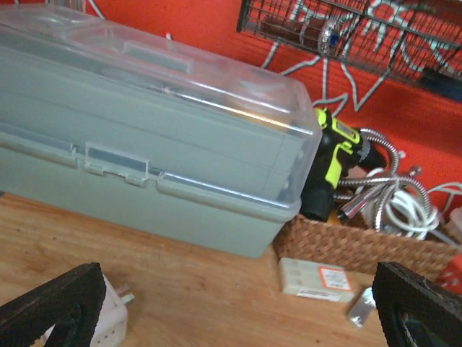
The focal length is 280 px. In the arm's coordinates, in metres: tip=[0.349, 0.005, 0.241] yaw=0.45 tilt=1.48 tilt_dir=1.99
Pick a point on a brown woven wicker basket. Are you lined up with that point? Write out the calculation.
Brown woven wicker basket: at (355, 249)
Going straight down, the gripper lands: below the picture
Offset right in the picture ≈ 0.214 m
Offset up in the picture ≈ 0.219 m
Picture right, in the arm's axes = (cos(yaw), sin(yaw)) = (cos(0.45), sin(0.45)) = (0.900, 0.435)
Picture up, in the arm's axes = (-sin(yaw), cos(yaw)) = (-0.435, 0.900)
Move = offset right * picture right + offset up * picture up = 0.214 * (0.900, 0.435) + 0.219 * (-0.435, 0.900) = (0.097, 0.290) m
Target = tip + move = (0.349, 0.005) + (0.097, 0.290) = (0.446, 0.295) m
Distance to move = sqrt(0.097^2 + 0.290^2) = 0.306 m
Lined up (within 0.02 m)? 0.306 >= 0.02, so no
